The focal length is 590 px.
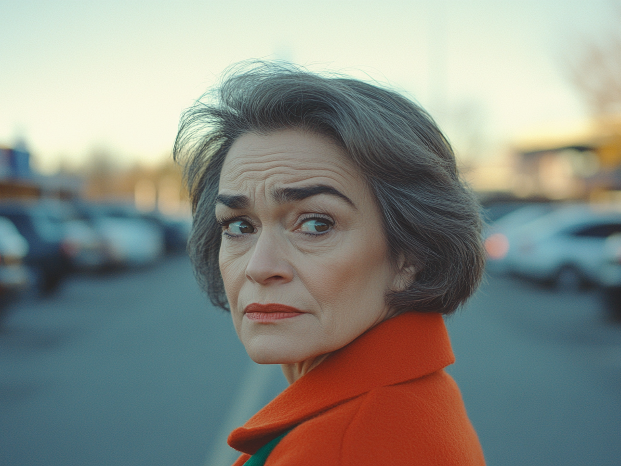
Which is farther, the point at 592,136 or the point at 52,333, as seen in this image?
the point at 592,136

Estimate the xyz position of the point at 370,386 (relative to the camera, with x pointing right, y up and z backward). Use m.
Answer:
(0.13, -0.33, -1.26)

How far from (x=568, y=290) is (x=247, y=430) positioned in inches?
523

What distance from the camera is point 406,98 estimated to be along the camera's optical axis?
1.61 metres

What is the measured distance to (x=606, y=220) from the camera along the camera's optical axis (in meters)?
13.4

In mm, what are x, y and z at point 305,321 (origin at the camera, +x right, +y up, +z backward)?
(-11, -210, -1418)

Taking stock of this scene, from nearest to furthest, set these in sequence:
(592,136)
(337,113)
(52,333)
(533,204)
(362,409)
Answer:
(362,409), (337,113), (52,333), (533,204), (592,136)

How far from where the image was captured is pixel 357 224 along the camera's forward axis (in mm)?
1456

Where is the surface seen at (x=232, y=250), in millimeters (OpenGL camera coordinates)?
(-213, -49, -1617)

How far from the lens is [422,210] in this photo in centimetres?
151

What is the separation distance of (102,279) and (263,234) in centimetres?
1569

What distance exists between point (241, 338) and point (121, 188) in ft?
227

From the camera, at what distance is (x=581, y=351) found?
7.51 metres

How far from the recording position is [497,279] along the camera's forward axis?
16.0m

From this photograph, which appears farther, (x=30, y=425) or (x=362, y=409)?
(x=30, y=425)

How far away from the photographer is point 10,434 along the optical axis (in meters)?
4.74

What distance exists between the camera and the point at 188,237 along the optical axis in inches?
84.5

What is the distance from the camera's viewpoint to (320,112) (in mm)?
1433

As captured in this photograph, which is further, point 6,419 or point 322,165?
point 6,419

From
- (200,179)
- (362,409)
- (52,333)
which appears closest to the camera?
(362,409)

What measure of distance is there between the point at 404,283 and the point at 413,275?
0.04m

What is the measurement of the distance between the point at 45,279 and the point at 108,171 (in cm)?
5158

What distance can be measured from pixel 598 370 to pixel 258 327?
6.27m
